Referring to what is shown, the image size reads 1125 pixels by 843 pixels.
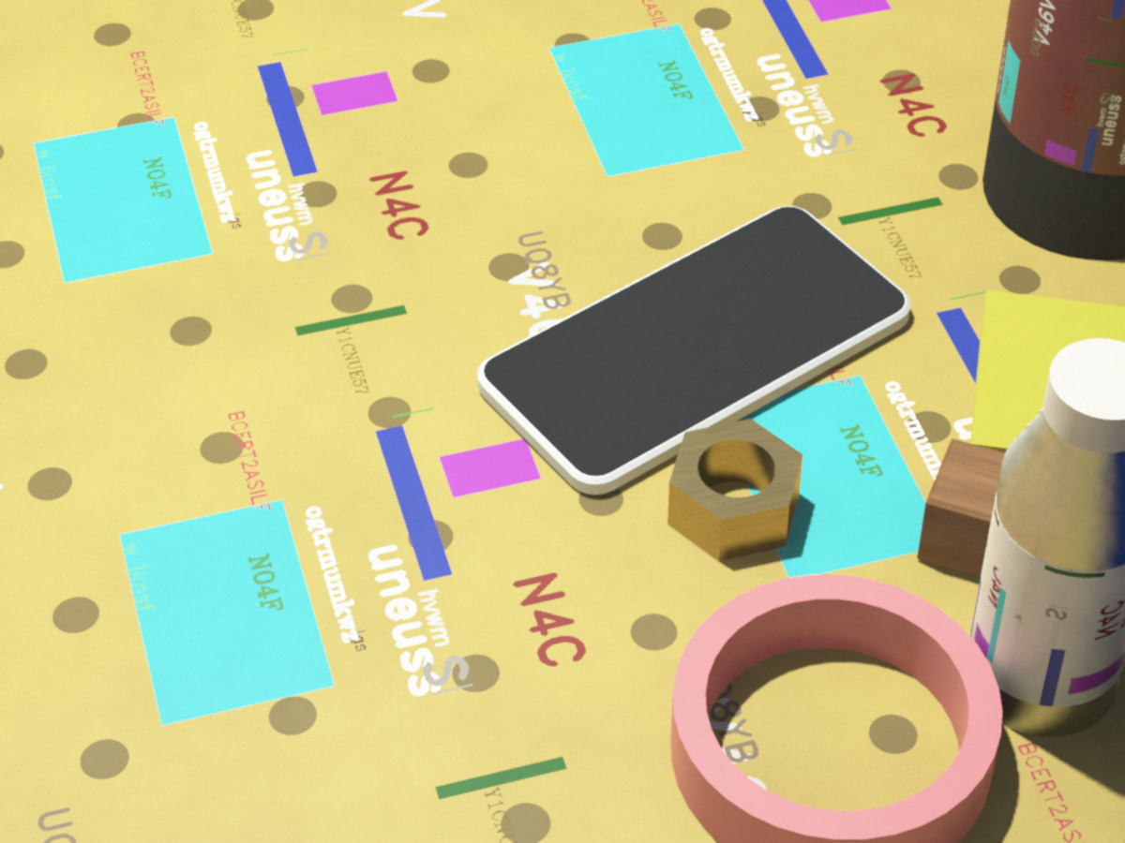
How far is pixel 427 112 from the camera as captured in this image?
0.943 metres

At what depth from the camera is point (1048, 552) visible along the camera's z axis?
688mm

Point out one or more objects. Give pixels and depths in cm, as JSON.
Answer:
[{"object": "bottle", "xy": [1060, 552], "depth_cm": 68.6}]

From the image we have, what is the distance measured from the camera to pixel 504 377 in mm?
837

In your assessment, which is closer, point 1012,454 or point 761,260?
point 1012,454

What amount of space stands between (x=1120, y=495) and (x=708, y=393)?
0.620ft

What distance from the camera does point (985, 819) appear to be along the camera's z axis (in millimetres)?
726

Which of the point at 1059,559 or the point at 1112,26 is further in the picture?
the point at 1112,26

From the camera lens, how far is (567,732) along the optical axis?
2.454 feet

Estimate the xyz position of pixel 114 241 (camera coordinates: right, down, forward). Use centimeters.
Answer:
(-16.0, -6.4, 89.6)

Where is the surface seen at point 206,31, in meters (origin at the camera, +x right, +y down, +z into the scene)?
(-0.139, -0.152, 0.977)

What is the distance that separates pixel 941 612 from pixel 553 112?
0.936 ft

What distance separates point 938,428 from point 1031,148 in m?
0.109

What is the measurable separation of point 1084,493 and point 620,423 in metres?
0.192

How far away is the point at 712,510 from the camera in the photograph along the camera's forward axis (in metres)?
0.780

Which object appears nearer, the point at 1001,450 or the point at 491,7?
the point at 1001,450

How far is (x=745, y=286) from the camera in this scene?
2.842 feet

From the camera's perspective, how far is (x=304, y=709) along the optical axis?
75.4cm
